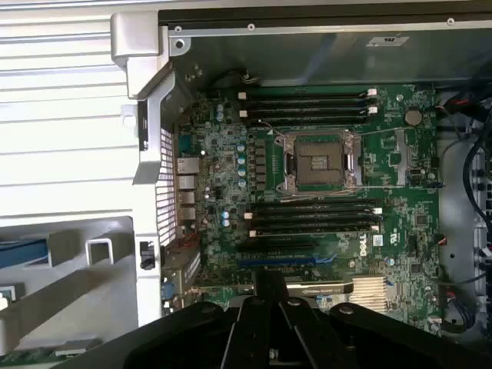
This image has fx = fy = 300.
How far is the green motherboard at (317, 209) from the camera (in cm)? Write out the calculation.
Real size ≈ 30.5 cm
Edge pixels: (181, 209), (438, 209)
Apparent size = 438 - 181 = 257 px
Distance = focal length · real size / apparent size = 300 · 30.5 / 257 = 35.6 cm
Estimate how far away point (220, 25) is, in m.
0.206
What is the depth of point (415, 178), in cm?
35.7
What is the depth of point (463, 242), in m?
0.367
